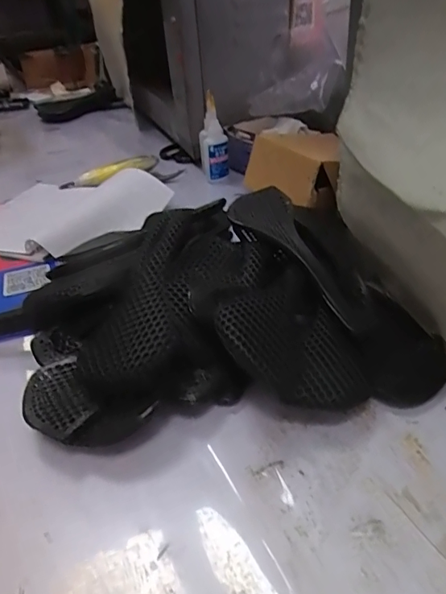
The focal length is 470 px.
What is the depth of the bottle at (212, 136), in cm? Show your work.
Edges: (208, 90), (218, 182)
Actual size ≈ 15.2 cm
Size in pixels = √((218 − 208)² + (182 − 90)²) = 93 px
Distance = focal length × actual size / size in pixels = 470 × 15.2 / 93 = 76.8 cm
